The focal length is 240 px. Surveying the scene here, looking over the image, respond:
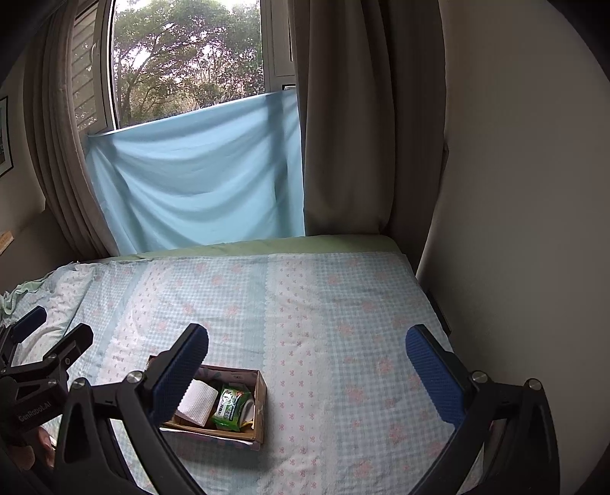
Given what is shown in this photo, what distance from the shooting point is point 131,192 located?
102.4 cm

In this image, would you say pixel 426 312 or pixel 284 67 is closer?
pixel 426 312

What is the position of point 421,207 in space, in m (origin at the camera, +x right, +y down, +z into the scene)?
(0.496, -0.230, 0.898)

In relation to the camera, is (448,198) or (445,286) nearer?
(448,198)

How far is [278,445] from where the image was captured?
1.370 ft

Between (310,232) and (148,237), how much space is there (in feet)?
3.32

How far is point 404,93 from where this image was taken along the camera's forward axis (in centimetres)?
63.8

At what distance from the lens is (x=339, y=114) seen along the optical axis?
2.323 feet

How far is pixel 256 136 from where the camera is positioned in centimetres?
94.7

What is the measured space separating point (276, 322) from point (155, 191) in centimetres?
98.3

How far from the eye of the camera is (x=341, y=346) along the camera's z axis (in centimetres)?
62.5

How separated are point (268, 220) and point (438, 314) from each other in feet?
3.16

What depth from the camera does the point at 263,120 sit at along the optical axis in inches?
35.44

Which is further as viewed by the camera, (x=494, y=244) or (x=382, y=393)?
(x=494, y=244)

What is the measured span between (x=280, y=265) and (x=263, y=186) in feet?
1.49

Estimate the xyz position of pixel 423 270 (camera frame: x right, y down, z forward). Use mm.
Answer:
(572, 46, 1041)

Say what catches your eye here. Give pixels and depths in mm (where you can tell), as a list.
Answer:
- white cloth (196, 402): 419 mm
- wall (526, 228)

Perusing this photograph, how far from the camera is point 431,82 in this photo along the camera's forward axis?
57.3 cm
